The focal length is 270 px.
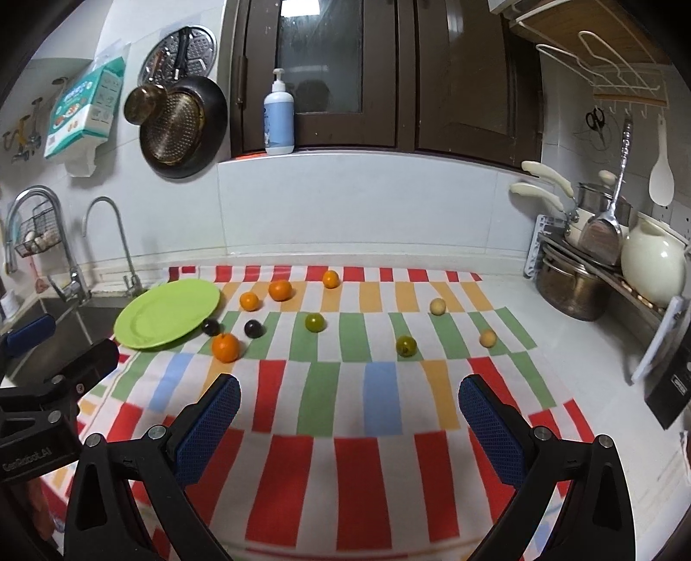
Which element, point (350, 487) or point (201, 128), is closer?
point (350, 487)

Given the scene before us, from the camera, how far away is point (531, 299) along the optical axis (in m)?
0.480

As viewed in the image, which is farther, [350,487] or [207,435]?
[350,487]

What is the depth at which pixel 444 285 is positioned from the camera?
518mm

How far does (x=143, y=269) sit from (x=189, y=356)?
1.315 feet

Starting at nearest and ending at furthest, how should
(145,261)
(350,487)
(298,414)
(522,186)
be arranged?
(350,487), (298,414), (522,186), (145,261)

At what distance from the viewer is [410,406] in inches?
10.76

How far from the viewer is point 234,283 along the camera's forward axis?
0.521m

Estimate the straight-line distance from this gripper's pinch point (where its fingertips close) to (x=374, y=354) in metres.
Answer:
0.225

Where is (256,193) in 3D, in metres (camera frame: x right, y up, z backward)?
(-0.186, 0.210, -0.484)

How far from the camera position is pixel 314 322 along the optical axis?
382mm

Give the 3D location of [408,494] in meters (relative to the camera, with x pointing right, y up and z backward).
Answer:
(0.052, -0.173, -0.183)

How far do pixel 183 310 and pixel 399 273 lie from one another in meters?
0.434

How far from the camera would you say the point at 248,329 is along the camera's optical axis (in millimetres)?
364

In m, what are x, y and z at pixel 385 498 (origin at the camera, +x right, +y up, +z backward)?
(0.031, -0.174, -0.181)

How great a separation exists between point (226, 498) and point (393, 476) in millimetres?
154

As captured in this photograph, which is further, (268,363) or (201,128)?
(201,128)

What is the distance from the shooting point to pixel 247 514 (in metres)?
0.159

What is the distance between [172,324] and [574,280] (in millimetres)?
758

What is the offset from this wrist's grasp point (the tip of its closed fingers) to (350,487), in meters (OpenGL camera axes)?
(0.000, -0.131, -0.062)

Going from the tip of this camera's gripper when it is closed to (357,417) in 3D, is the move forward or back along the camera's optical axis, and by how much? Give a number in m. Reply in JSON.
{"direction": "forward", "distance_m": 0.131}

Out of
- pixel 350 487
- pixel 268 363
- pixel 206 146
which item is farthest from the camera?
pixel 206 146

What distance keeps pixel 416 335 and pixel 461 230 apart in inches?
11.60

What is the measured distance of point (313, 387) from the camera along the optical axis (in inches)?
11.71

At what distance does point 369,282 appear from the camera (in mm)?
523

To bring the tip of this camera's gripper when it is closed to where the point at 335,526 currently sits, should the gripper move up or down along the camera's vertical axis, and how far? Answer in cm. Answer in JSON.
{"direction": "down", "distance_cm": 15.1}

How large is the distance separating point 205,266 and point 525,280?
764 millimetres
